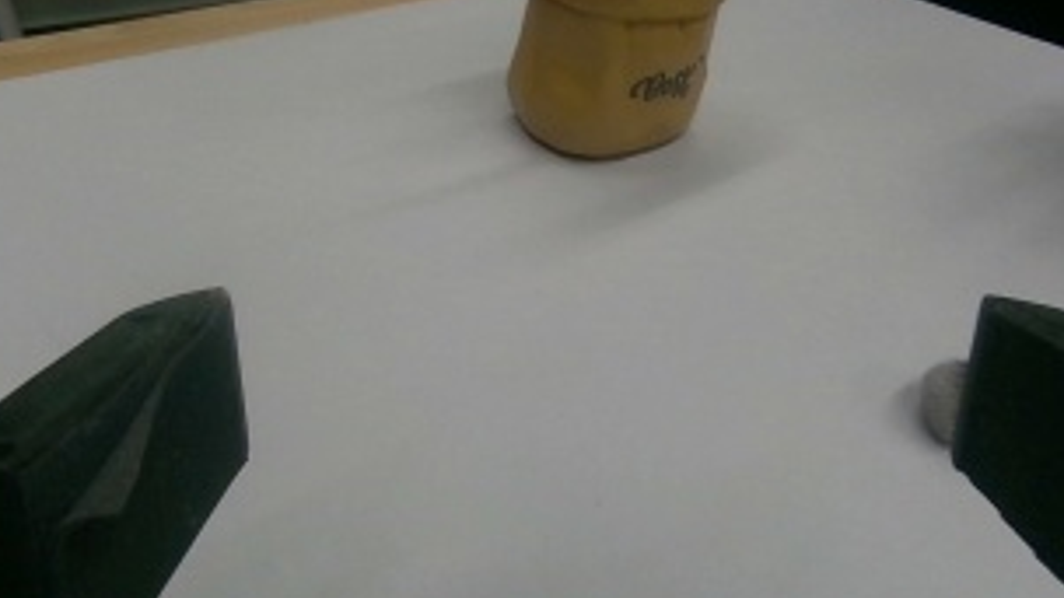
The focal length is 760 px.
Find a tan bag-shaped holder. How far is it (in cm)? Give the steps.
Pixel: (607, 78)
Edges: (526, 15), (706, 59)
Size in pixels = sqrt((706 - 526)^2 + (59 - 15)^2) = 185 px
Real size ≈ 7.4 cm
Depth = focal length * real size / size in pixels = 760 * 7.4 / 185 = 30.4 cm
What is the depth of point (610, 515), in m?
0.184
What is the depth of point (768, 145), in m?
0.340
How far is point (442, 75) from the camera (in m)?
0.369
